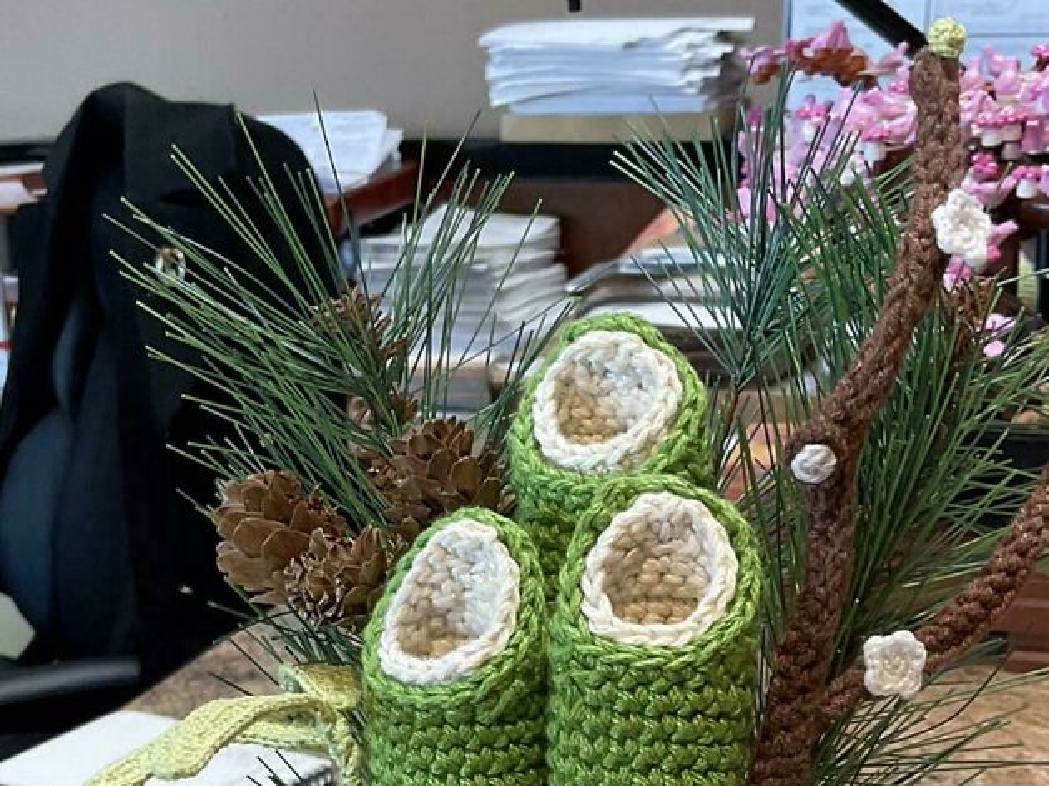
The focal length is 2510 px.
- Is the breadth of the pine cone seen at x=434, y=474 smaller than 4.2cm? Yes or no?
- yes
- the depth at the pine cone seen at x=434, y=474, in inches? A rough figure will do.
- 21in
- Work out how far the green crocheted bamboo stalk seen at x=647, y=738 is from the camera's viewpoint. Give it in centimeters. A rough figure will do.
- 49cm
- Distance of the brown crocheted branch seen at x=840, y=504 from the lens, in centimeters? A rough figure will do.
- 51cm
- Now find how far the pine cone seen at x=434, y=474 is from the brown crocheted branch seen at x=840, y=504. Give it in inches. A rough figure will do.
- 3in
